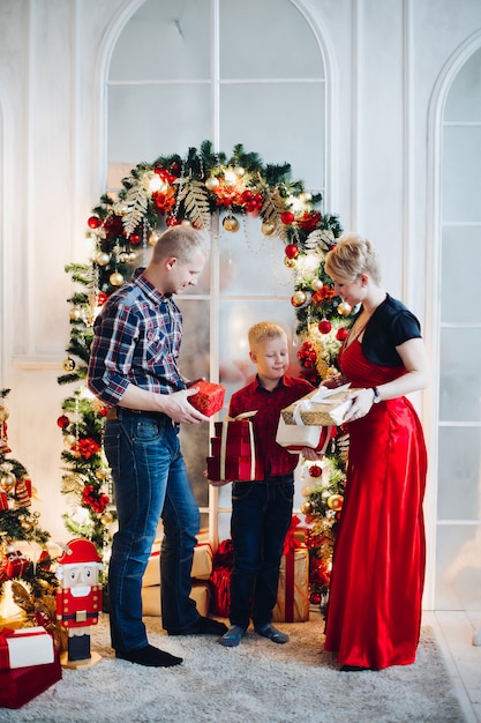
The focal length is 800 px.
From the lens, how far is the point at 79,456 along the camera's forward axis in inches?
145

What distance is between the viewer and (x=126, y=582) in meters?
3.10

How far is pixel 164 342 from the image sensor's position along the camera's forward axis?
3.14 m

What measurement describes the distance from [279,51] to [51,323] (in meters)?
1.72

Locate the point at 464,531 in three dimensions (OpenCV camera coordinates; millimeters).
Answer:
(1086, 825, 3869)

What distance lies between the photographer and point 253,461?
3250mm

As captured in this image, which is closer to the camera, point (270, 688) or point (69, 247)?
point (270, 688)

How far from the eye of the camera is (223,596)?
12.0ft

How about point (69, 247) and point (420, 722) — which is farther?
point (69, 247)

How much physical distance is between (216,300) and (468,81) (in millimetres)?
1588

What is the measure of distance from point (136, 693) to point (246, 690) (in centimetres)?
40

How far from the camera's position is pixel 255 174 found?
3689 mm

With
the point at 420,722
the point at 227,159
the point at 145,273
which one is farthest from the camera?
the point at 227,159

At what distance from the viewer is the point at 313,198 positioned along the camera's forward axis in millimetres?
3699

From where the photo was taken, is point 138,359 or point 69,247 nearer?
point 138,359

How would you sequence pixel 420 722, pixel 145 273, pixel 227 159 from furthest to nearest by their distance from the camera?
pixel 227 159
pixel 145 273
pixel 420 722

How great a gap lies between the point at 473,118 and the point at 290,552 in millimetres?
2201

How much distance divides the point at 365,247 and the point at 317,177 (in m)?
0.90

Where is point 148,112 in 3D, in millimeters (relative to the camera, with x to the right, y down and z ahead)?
(-448, -1206, 3869)

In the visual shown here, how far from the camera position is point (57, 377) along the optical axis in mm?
3922

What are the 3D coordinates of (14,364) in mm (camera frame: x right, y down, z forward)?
(-1106, 14, 3900)

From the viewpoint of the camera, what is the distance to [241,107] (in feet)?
12.6

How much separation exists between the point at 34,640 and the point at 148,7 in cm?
290
